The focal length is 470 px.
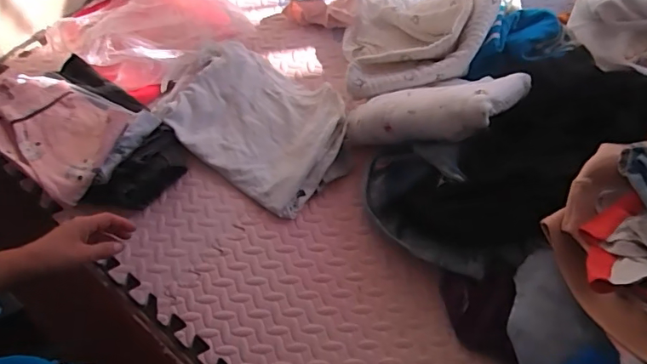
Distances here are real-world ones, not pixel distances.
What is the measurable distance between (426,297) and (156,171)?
1.468ft

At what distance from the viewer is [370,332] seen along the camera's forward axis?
0.659 metres

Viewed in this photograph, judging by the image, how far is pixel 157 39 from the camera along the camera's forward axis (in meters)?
0.899

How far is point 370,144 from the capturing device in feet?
2.535

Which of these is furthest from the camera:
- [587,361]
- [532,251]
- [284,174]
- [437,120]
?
[284,174]

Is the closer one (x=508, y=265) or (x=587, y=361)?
(x=587, y=361)

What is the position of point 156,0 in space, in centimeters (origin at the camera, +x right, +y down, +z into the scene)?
(-29.9, -32.5, 84.4)

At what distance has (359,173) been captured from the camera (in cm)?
76.7

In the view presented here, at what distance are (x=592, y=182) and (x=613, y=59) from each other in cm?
34.0

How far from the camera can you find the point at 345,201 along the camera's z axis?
0.756 meters

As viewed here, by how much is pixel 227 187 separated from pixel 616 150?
555 millimetres

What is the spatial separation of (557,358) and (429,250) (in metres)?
0.200

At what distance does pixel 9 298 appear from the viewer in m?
0.479

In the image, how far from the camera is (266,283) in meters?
0.697

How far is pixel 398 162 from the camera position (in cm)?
72.5

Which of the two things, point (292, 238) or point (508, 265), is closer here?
point (508, 265)

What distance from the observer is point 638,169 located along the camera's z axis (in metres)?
0.528

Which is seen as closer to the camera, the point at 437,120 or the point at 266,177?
the point at 437,120

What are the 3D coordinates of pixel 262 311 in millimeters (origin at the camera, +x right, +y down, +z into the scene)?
(-87, 186, 676)

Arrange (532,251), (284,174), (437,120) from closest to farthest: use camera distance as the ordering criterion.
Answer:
1. (532,251)
2. (437,120)
3. (284,174)

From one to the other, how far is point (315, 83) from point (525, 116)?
0.368 meters

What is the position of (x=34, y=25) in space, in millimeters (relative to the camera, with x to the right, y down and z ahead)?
(-556, -302, 909)

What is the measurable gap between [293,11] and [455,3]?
1.019ft
